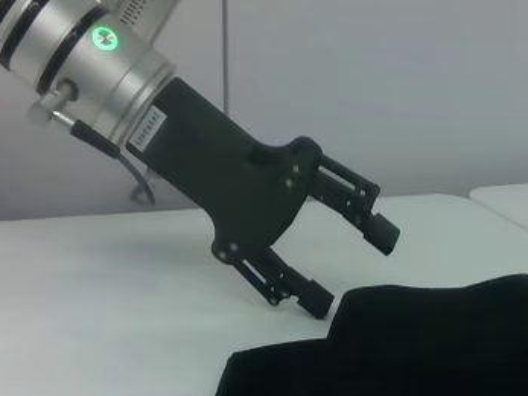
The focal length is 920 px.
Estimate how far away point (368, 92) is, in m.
0.790
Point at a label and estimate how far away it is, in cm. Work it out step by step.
Pixel: (152, 119)
Edges: (134, 148), (160, 111)
Size in the image = √((160 - 134)² + (148 - 111)²) = 45 px
Physical size ≈ 2.4 cm
Distance from the camera = focal length × physical size / size in the image = 920 × 2.4 / 45 = 49.1 cm
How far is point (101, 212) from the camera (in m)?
0.750
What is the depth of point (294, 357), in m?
0.480
